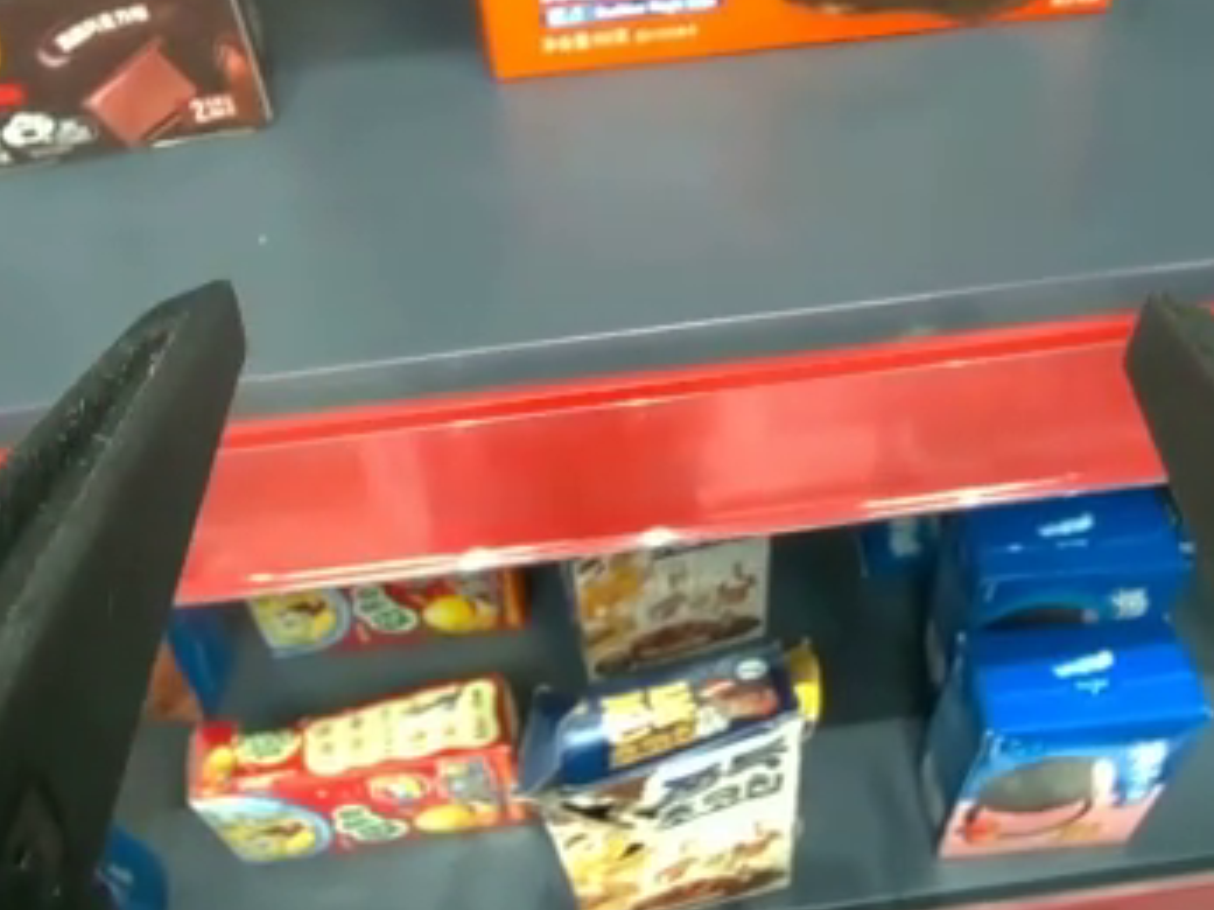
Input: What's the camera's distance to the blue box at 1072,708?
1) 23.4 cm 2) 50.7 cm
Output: 2
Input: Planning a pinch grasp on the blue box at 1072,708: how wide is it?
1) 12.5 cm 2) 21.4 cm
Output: 1
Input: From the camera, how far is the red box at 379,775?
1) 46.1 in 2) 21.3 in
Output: 2
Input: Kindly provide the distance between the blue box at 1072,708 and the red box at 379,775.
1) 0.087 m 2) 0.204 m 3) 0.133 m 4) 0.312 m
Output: 4
